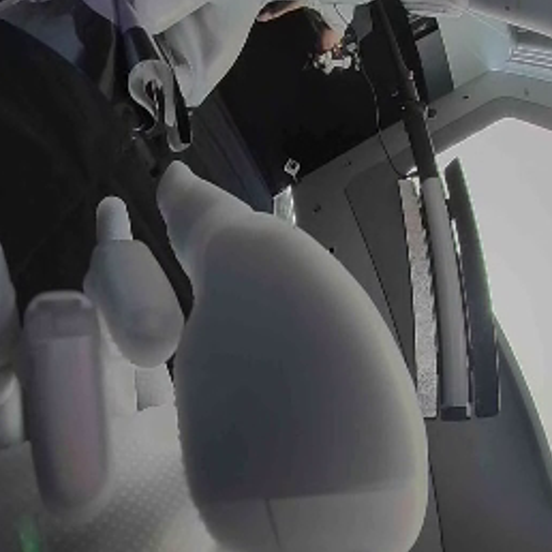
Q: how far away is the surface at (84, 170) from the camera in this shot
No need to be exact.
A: 0.72 m or so.
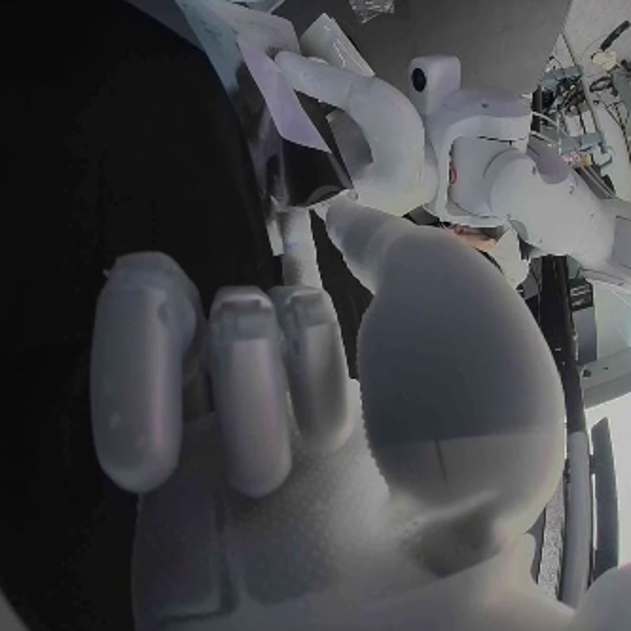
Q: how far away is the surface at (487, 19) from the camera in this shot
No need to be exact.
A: 0.23 m or so.
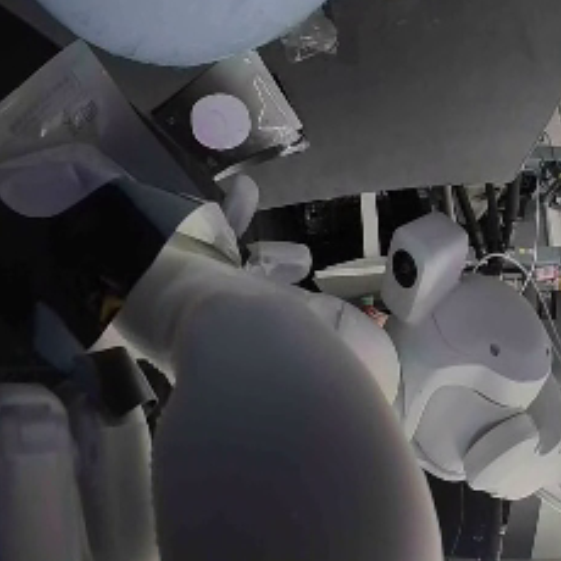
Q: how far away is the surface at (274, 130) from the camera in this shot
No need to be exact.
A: 0.45 m or so.
